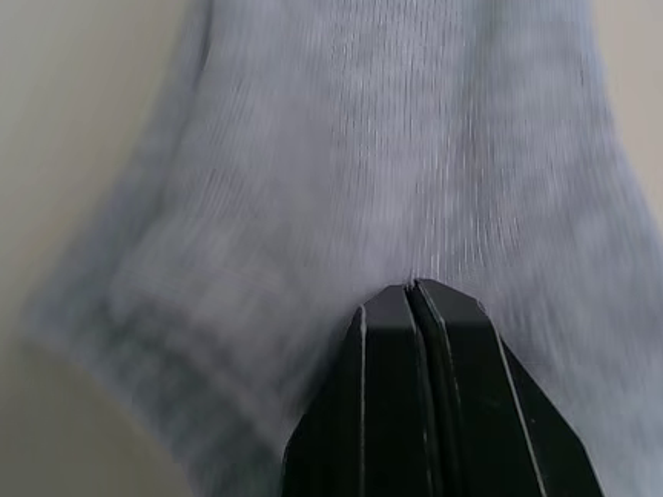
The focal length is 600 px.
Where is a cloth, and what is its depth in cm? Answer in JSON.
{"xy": [382, 112], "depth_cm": 10.6}
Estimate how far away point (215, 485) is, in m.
0.07
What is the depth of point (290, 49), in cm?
10.6
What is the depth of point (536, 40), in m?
0.11
